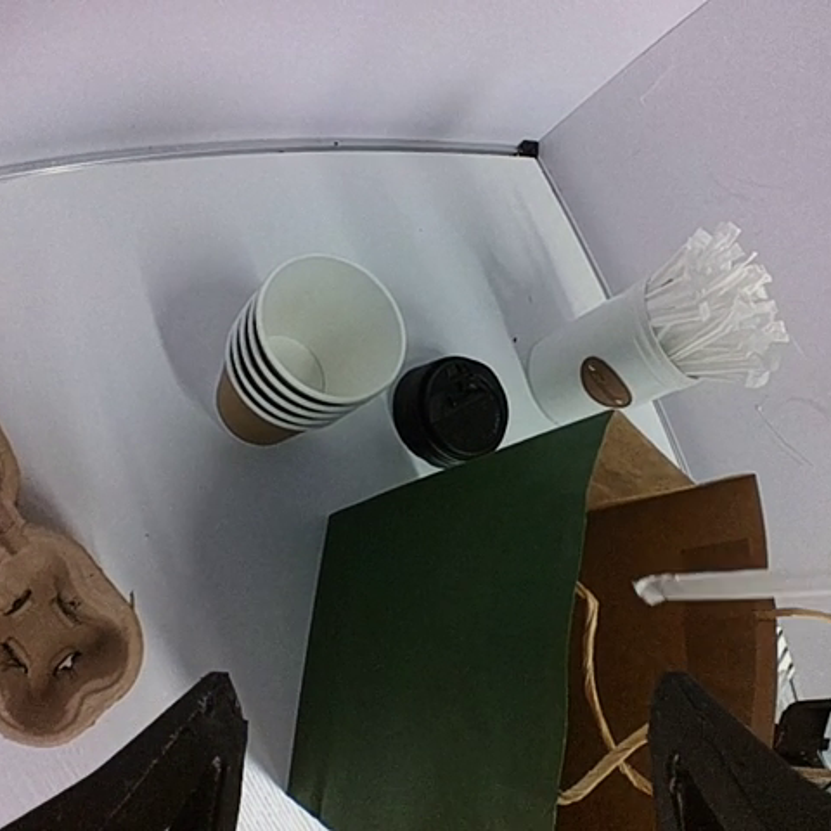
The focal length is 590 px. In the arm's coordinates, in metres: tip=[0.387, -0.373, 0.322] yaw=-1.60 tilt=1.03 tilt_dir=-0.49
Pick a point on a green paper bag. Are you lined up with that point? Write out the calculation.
Green paper bag: pixel (442, 722)
Going straight down, the gripper lands at: (164, 654)
Offset right in the image ≈ 0.079 m
Offset up in the image ≈ -0.018 m
Image right, in the arm's axes = (cos(yaw), sin(yaw)) = (cos(-1.60), sin(-1.60)) = (-0.029, -1.000)
Image up, in the arm's axes = (-sin(yaw), cos(yaw)) = (1.000, -0.029)
Move = offset right × image right + offset up × image up = 0.079 × (-0.029, -1.000) + (-0.018) × (1.000, -0.029) = (-0.020, -0.078) m
New position = tip + move = (0.387, -0.373) + (-0.020, -0.078) = (0.367, -0.451) m
Length of the move = √((-0.020)² + (-0.078)²) = 0.081 m
Lined up (within 0.02 m)? 0.081 ≥ 0.02, so no
